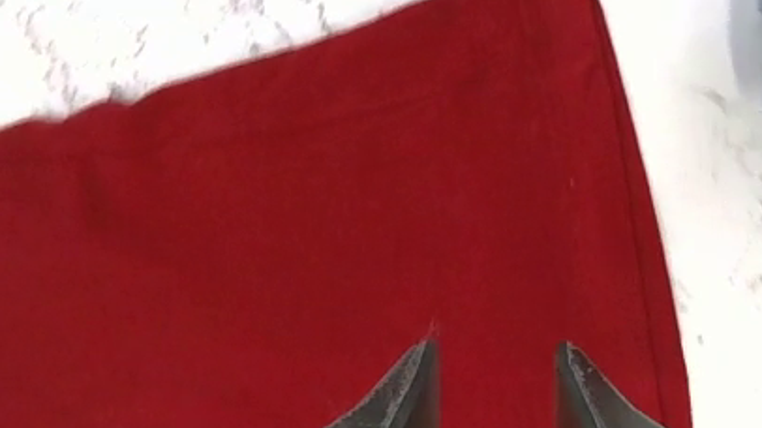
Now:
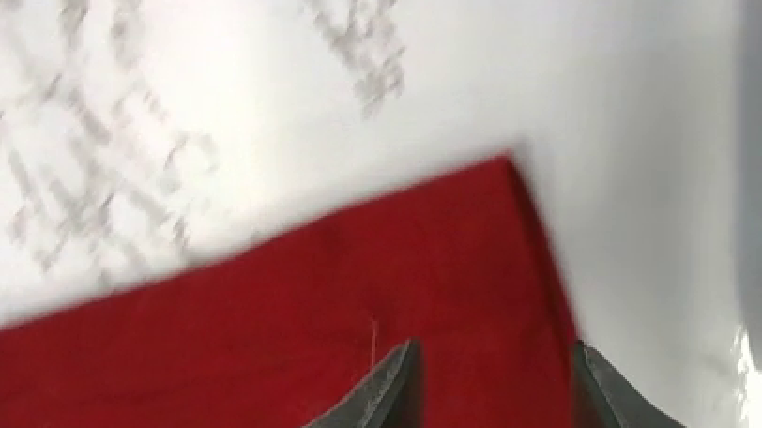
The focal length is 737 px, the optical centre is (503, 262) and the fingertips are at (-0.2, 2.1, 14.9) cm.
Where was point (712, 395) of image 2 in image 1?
[711, 117]
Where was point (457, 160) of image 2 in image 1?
out of view
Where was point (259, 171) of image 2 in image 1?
out of view
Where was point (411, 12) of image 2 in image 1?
out of view
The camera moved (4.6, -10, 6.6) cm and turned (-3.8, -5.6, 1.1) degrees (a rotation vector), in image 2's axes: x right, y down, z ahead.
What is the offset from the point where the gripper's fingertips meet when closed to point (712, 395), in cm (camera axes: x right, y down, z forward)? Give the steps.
In image 1: (711, 117)
Lens distortion: small
Without the rotation = (711, 117) rotated by (3.8, 5.6, -1.1) degrees = (792, 55)
Disparity in y = 55 − 395 = -340 px
Pixels from centre = 55 − 262 = -207 px
Depth = (focal length × move down − pixels from centre × move ahead) ÷ disparity = (737 × (-10) − (-207) × 6.6) ÷ (-340) = (-7370 − (-1366.2)) ÷ (-340) = -6003.8 ÷ (-340) = 17.7 cm
Right of the camera = (x − centre x) × depth ÷ focal length = (712 − 503) × 17.7 ÷ 737 = 5.0 cm
Down from the camera = (y − centre y) × depth ÷ focal length = (395 − 262) × 17.7 ÷ 737 = 3.2 cm
Offset = (right, down, depth) − fingertips = (5.0, 3.2, 17.7) − (-0.2, 2.1, 14.9) = (5.2, 1.1, 2.8) cm
Between the fingers? no
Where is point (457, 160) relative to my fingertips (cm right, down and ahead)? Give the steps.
In image 1: out of view, so can't triangulate
Depth by eye ≈ 18.1 cm
Right of the camera = (x − centre x) × depth ÷ focal length = (457 − 503) × 18.1 ÷ 737 = -1.1 cm
Down from the camera = (y − centre y) × depth ÷ focal length = (160 − 262) × 18.1 ÷ 737 = -2.5 cm
Offset = (right, down, depth) − fingertips = (-1.1, -2.5, 18.1) − (-0.2, 2.1, 14.9) = (-0.9, -4.6, 3.2) cm
Between the fingers? no
